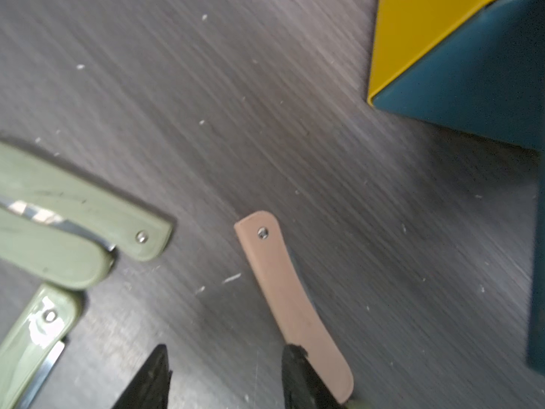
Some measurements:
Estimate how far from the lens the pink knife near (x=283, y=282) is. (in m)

0.134 meters

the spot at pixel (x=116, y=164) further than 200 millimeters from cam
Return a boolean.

false

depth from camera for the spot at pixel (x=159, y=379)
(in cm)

7.6 centimeters

